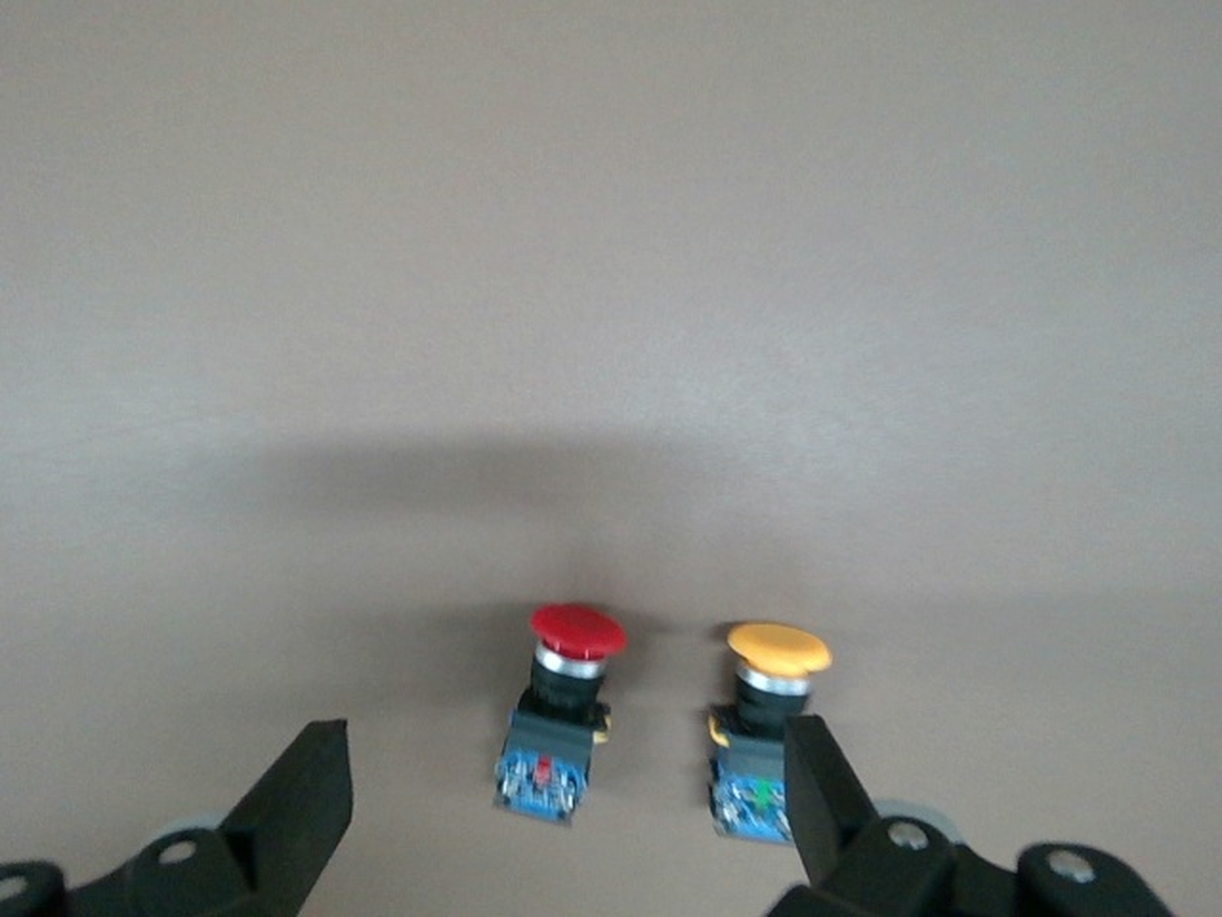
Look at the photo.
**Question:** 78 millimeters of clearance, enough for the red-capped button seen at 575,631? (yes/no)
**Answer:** yes

